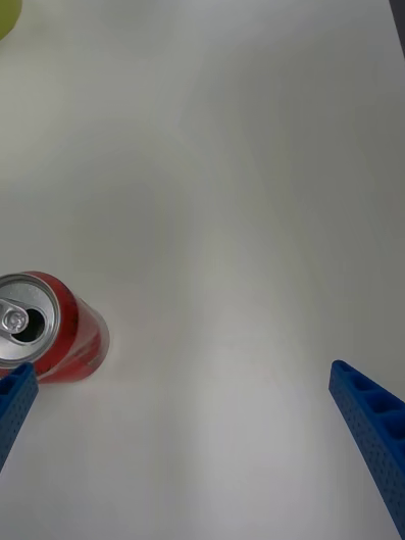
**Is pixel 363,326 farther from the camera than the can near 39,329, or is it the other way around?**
Probably pixel 363,326.

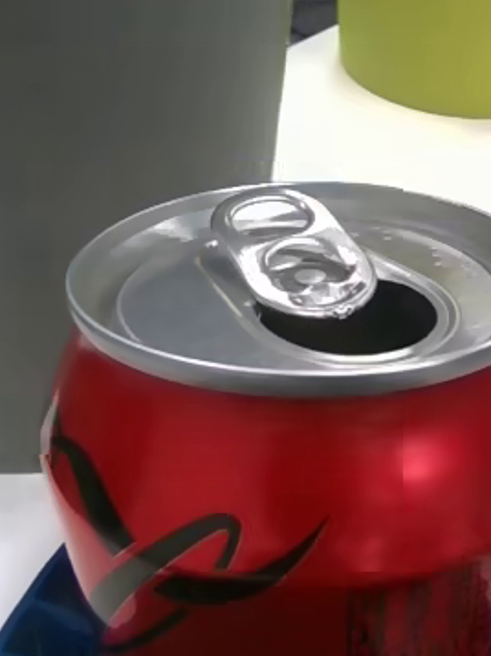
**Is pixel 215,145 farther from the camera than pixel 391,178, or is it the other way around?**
Probably pixel 391,178.

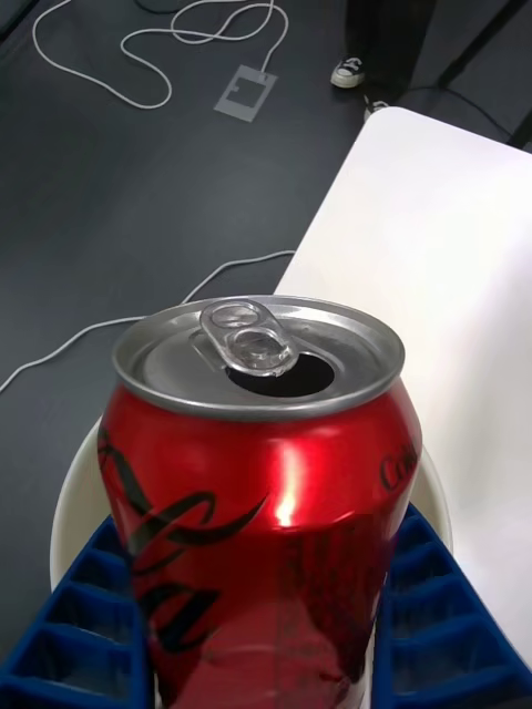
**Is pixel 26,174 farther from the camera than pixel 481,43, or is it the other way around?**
Probably pixel 26,174.

